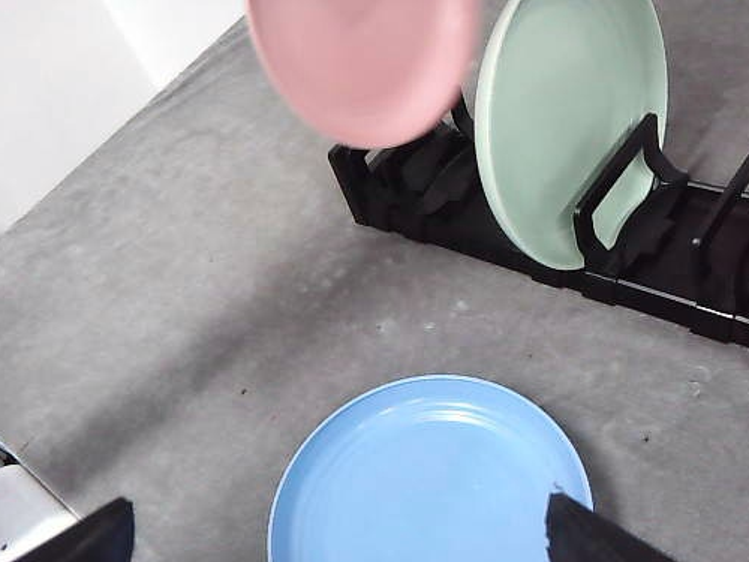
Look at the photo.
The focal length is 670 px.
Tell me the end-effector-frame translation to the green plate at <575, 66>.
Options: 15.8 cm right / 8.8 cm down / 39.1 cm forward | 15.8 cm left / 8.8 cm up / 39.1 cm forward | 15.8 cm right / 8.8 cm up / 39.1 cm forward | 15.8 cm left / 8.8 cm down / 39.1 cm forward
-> 15.8 cm right / 8.8 cm up / 39.1 cm forward
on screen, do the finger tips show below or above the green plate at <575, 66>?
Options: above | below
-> below
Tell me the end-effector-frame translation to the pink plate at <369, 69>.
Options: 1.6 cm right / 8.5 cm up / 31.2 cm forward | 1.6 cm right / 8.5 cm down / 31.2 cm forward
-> 1.6 cm right / 8.5 cm up / 31.2 cm forward
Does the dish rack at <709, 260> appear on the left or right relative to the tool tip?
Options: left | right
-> right
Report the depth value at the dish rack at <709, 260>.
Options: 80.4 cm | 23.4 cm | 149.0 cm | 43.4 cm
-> 43.4 cm
